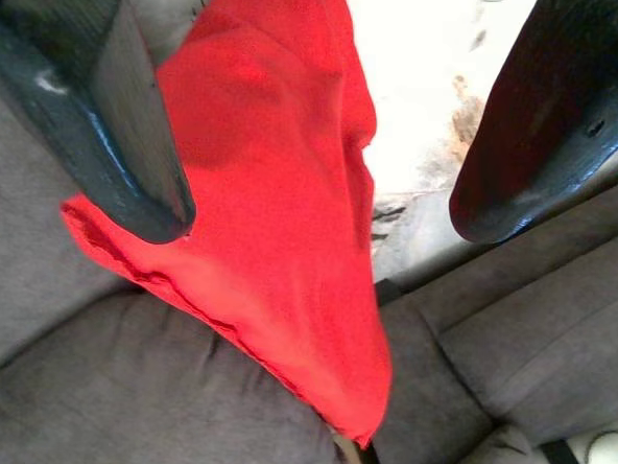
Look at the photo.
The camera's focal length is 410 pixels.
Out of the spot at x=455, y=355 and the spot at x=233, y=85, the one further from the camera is the spot at x=455, y=355.
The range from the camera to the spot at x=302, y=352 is 26.0 cm.
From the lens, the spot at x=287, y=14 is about 42.1 cm away.
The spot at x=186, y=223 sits 9.2 cm from the camera.
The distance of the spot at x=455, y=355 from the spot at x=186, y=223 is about 90.9 cm.
